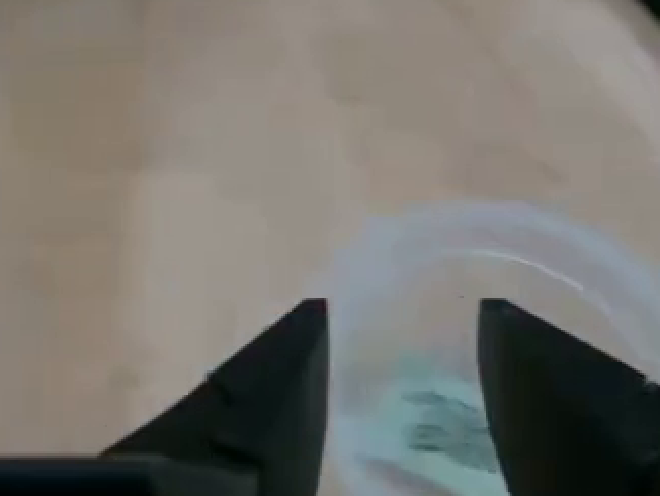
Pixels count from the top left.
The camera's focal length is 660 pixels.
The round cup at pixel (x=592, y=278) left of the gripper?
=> No
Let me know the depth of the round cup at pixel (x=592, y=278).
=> 24 centimetres
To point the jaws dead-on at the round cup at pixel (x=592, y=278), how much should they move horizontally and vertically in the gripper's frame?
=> Right by 8 centimetres, down by 5 centimetres
